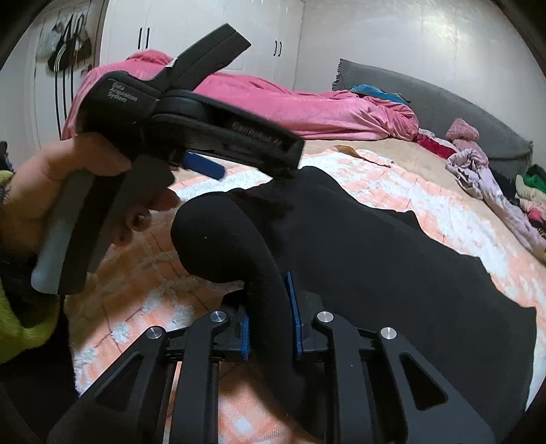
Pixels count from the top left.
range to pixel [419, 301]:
5.0 inches.
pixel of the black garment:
[358, 246]
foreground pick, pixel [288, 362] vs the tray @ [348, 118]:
Not in view.
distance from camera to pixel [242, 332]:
2.9 inches.
